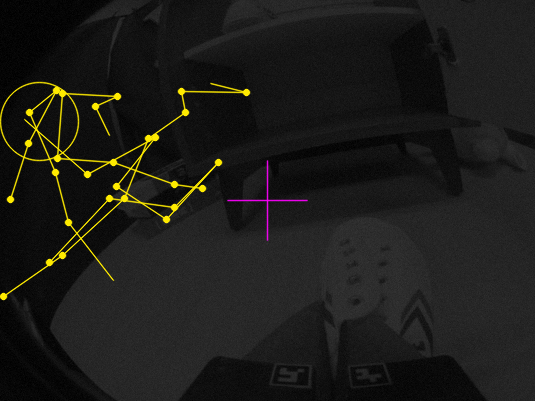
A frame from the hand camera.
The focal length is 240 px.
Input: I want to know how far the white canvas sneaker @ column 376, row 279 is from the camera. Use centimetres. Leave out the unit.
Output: 12.6
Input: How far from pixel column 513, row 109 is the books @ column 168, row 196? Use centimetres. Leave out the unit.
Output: 57.7
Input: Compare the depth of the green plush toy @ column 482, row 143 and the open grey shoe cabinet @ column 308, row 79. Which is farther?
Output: open grey shoe cabinet
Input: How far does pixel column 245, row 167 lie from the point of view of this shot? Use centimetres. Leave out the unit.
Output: 35.8
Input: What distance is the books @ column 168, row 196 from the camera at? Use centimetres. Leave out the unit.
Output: 49.3
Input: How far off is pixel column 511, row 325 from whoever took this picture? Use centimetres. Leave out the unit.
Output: 7.1
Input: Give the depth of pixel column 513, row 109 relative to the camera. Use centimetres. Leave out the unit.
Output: 9.5
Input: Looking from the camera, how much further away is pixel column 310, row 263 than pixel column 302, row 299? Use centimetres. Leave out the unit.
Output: 4.5
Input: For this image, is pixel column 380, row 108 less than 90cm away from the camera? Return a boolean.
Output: true
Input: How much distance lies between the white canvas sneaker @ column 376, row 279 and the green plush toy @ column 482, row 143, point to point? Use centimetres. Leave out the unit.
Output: 37.0
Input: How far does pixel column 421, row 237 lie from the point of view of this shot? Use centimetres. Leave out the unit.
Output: 20.9
